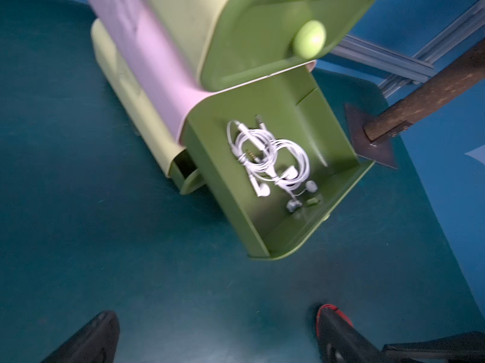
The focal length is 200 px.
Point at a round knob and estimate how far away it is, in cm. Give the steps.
Location: (311, 34)
Edge pixels: (297, 31), (323, 46)
Size in the image = √((323 - 297)² + (46 - 31)²) = 30 px
Physical size ≈ 2.3 cm
Distance = focal length × physical size / size in the image = 200 × 2.3 / 30 = 15.3 cm
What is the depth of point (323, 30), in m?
0.15
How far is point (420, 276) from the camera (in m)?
0.41
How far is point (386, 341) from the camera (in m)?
0.33
